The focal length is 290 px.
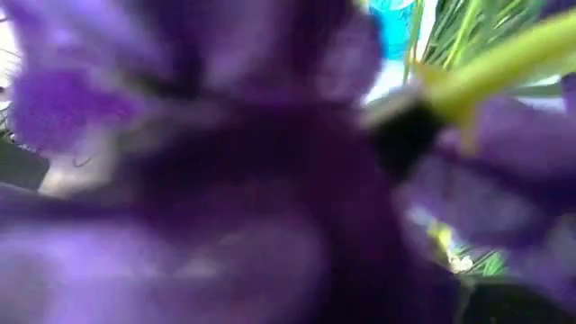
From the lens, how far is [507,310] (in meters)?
0.036
